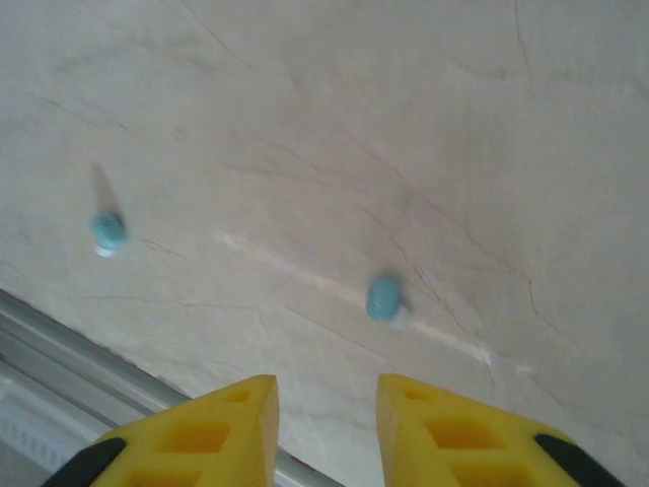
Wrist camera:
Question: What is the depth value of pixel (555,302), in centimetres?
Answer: 17.5 centimetres

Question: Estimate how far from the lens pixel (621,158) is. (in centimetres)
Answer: 15.5 centimetres

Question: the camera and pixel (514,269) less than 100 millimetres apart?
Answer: No

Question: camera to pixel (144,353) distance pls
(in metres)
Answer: 0.266 metres

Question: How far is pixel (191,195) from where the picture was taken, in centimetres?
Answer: 22.4 centimetres

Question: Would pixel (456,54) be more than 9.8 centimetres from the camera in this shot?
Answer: Yes

